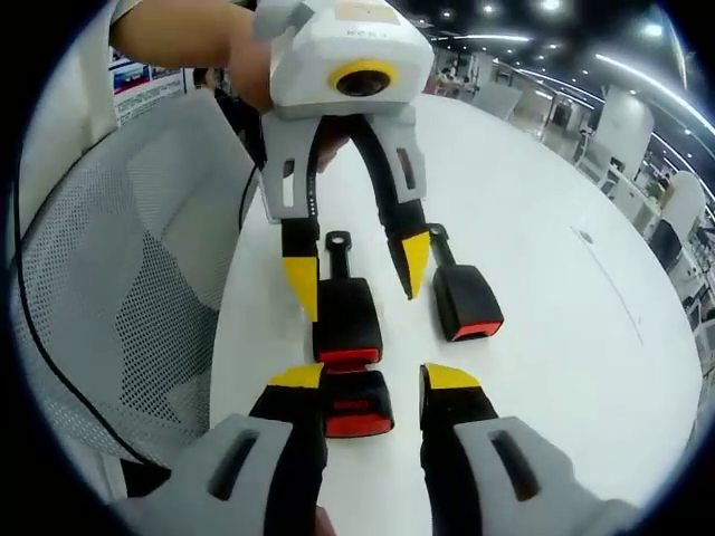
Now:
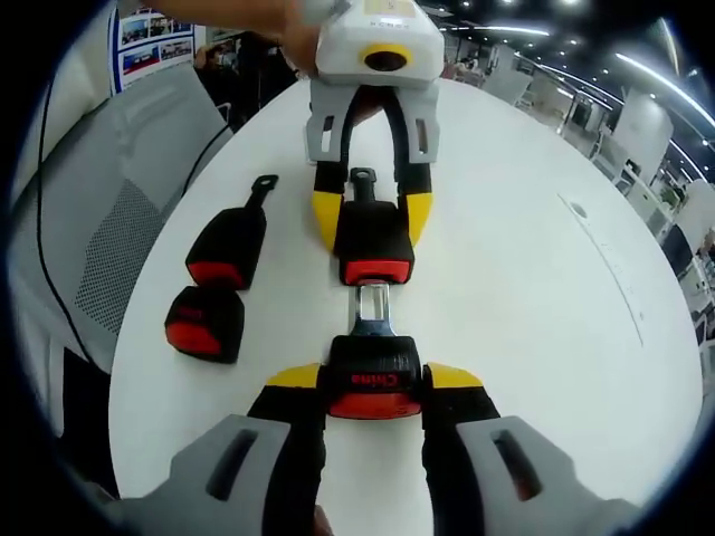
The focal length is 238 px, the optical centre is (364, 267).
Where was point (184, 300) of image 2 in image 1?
[339, 397]
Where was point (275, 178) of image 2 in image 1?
[346, 236]
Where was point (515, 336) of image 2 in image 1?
[559, 361]
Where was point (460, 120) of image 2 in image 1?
[473, 151]
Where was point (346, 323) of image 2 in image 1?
hidden
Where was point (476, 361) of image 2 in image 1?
[540, 383]
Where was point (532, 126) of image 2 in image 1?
[529, 146]
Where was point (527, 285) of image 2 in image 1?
[561, 320]
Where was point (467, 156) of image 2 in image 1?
[494, 198]
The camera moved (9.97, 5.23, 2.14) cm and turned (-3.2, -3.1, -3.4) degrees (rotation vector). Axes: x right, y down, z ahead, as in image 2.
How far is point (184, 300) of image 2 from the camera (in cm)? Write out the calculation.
Same point in image 1: (339, 397)
Lens distortion: too large to triangulate
Estimated depth ≈ 11.7 cm
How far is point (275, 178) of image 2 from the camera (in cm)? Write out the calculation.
Same point in image 1: (346, 236)
Lens distortion: too large to triangulate
Estimated depth ≈ 24.9 cm
